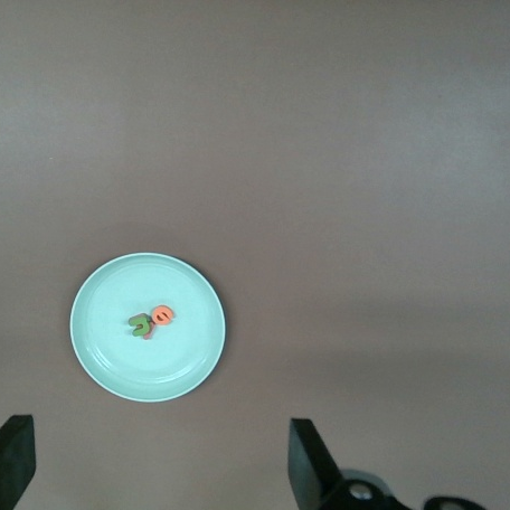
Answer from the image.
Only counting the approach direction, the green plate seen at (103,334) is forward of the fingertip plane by 41 centimeters.
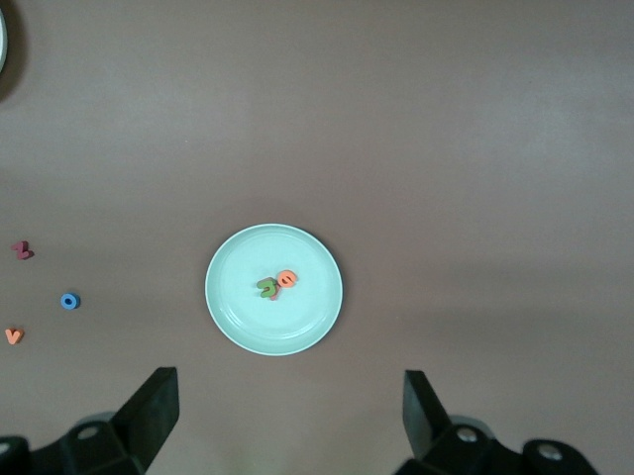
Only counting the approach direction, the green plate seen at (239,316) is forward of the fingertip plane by 41 centimeters.
